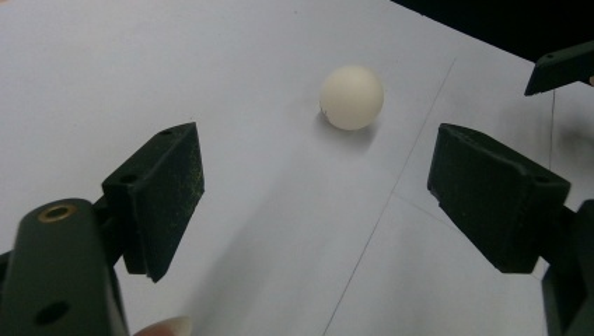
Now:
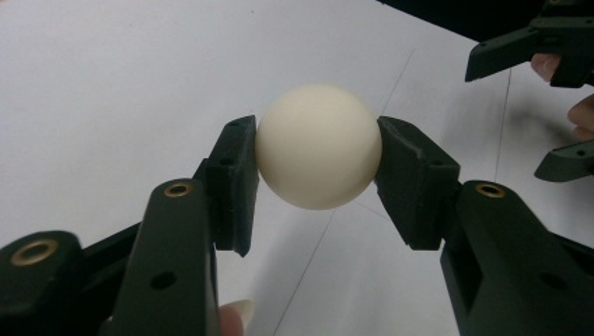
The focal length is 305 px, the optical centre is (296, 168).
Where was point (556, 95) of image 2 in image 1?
out of view
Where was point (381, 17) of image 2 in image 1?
[422, 30]
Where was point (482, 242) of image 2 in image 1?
on the gripper
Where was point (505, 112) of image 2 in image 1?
[553, 132]
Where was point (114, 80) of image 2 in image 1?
[155, 64]
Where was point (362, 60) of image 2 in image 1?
[404, 69]
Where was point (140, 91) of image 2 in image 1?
[181, 77]
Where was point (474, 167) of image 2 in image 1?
hidden
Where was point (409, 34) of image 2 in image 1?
[451, 48]
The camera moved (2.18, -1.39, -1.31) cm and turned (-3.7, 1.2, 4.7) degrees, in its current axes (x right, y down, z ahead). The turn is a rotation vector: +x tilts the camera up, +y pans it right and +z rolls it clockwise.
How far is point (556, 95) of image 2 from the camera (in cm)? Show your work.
Same point in image 1: out of view, so can't triangulate
Estimated depth ≈ 28.8 cm
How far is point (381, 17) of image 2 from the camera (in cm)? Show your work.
Same point in image 1: (422, 30)
Lens distortion: small
Corrected for the turn = (422, 30) rotated by (3.7, -1.2, -4.7) degrees = (406, -3)
Disparity in x = 406 − 381 = 25 px
Pixels from centre = 406 − 296 = 110 px
Depth = (focal length × move right − pixels from centre × move ahead) ÷ disparity = (305 × 2.18 − 110 × (-1.31)) ÷ 25 = (664.9 − (-144.1)) ÷ 25 = 809 ÷ 25 = 32.4 cm
